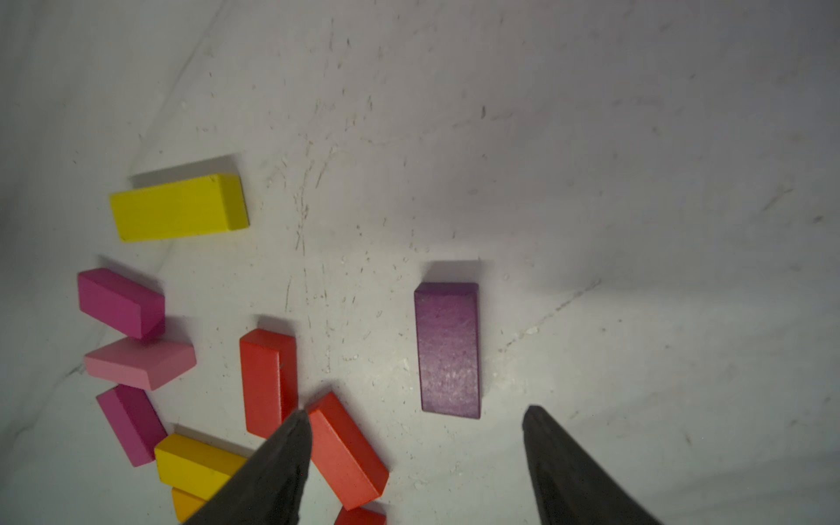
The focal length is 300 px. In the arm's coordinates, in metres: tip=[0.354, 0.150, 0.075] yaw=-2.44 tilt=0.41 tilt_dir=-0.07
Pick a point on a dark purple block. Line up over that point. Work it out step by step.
Dark purple block: at (448, 350)
Going straight down, the gripper lands at: (445, 356)
Offset right in the picture ≈ 0.001 m
Offset up in the picture ≈ 0.003 m
Picture right, in the arm's axes = (cos(yaw), sin(yaw)) = (cos(-2.44), sin(-2.44)) = (-0.764, -0.645)
Picture up, in the arm's axes = (-sin(yaw), cos(yaw)) = (0.645, -0.764)
Move = offset right × picture right + offset up × picture up = 0.001 × (-0.764, -0.645) + 0.003 × (0.645, -0.764) = (0.001, -0.003) m
New position = tip + move = (0.354, 0.150) + (0.001, -0.003) = (0.355, 0.147) m
Distance to move = √(0.001² + (-0.003)²) = 0.003 m
Already lined up (within 0.02 m)? 0.003 < 0.02, so yes
